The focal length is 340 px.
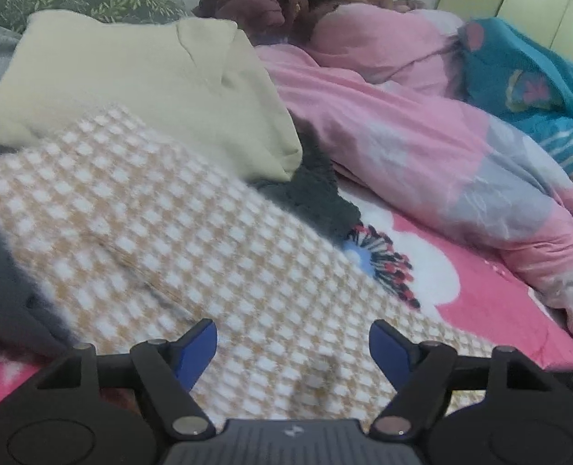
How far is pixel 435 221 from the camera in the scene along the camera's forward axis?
0.350 m

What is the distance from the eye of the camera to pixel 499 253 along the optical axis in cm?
40.0

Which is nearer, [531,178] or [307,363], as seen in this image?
[307,363]

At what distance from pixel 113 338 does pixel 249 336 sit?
6.9 centimetres

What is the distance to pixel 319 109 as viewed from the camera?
331mm

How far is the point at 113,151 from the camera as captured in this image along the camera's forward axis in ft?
0.516

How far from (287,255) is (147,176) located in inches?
3.50

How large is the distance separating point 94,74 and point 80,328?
0.611 ft

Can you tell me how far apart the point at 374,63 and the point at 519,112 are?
10.84 inches

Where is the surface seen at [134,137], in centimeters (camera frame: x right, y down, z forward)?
(-8.4, -5.3, 17.1)

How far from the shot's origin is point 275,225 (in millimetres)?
197

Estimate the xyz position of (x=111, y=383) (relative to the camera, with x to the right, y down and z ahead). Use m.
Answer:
(-0.048, 0.041, 0.078)

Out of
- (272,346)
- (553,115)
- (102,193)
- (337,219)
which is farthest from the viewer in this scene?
(553,115)

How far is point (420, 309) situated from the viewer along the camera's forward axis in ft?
0.830

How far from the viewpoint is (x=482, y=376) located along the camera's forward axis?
77mm

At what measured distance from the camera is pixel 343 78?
1.174 ft

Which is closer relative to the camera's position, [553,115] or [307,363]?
[307,363]

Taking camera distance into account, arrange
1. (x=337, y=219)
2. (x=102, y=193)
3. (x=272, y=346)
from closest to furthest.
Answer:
(x=102, y=193) < (x=272, y=346) < (x=337, y=219)

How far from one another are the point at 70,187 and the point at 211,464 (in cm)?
13.6

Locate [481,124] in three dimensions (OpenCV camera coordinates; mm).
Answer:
(299, -169, 447)

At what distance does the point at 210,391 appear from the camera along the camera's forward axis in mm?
136

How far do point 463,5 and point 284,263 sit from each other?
2.088m

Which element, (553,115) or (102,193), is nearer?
(102,193)
